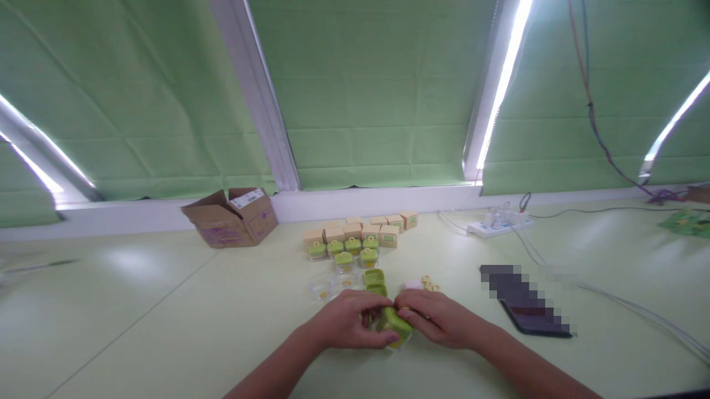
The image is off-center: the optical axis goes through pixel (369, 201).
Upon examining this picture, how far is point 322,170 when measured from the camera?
0.756m

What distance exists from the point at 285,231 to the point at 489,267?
587 millimetres

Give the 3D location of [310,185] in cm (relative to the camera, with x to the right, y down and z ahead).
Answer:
(-25.9, -9.5, 78.9)

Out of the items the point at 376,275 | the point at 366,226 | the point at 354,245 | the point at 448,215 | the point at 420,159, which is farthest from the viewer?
the point at 420,159

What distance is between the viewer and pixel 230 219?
0.506 meters

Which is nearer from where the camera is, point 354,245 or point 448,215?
point 354,245

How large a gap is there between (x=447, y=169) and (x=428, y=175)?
86 mm

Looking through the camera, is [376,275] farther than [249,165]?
No

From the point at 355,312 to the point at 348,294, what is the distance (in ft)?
0.109

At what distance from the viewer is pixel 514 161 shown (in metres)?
0.671

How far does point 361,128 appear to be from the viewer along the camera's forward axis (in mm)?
694

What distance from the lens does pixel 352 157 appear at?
0.741 meters

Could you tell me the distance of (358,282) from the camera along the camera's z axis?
40.1 centimetres

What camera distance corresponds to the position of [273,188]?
785 mm

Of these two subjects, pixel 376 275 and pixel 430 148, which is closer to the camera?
pixel 376 275

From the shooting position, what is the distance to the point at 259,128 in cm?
61.9

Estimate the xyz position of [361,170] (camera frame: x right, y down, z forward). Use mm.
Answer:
(-38, -178, 773)

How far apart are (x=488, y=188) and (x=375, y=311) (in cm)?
70.1

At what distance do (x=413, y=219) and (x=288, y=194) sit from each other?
1.657ft

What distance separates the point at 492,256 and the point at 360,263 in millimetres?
356

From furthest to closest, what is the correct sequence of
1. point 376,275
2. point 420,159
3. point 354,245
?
1. point 420,159
2. point 354,245
3. point 376,275

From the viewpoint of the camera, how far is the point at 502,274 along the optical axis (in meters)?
0.376

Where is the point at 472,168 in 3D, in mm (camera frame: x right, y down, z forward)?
(435, -191, 767)
